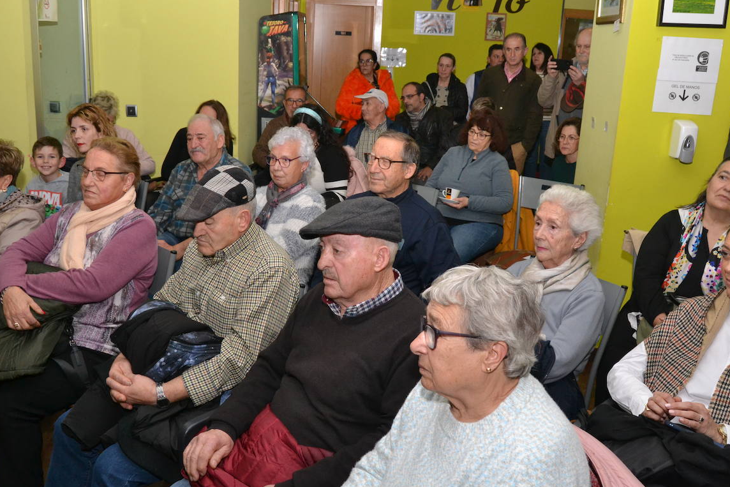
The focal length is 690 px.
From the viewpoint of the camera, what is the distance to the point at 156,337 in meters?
2.16

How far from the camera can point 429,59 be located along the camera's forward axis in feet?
30.3

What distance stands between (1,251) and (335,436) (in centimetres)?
185

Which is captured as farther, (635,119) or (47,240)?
(635,119)

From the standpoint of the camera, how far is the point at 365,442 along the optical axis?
1792 millimetres

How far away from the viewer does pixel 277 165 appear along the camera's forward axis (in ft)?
10.7

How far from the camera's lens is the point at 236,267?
2.26m

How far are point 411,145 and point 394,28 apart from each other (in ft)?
20.8

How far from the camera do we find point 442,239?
9.66 ft

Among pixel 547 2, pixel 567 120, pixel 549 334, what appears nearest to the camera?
pixel 549 334

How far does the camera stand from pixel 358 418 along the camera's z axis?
188cm

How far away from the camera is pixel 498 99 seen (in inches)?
250

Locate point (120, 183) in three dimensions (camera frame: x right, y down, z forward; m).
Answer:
(-0.97, -0.24, 2.71)

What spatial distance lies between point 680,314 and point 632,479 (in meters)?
0.97

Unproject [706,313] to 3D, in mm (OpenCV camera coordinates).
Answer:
(1075, 219, 2233)

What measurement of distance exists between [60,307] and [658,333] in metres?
2.07

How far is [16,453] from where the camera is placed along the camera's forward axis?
2419 millimetres

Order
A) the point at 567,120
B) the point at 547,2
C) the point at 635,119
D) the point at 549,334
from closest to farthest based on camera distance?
the point at 549,334
the point at 635,119
the point at 567,120
the point at 547,2

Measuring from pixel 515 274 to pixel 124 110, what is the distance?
4233 mm

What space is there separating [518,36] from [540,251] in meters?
4.12

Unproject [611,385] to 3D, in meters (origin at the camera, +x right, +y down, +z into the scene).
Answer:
(0.80, 0.46, 2.28)

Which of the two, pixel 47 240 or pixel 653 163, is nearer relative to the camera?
pixel 47 240

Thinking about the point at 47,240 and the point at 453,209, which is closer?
the point at 47,240
